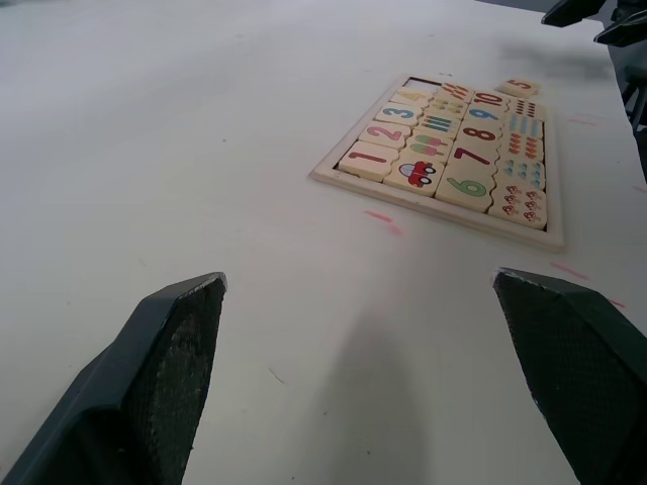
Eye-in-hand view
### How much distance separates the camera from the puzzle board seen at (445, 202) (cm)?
Its depth is about 20.6 cm.

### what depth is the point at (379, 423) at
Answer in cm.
Around 11.8 cm.

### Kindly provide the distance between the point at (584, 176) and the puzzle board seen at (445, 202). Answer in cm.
Somewhere around 11.1 cm.

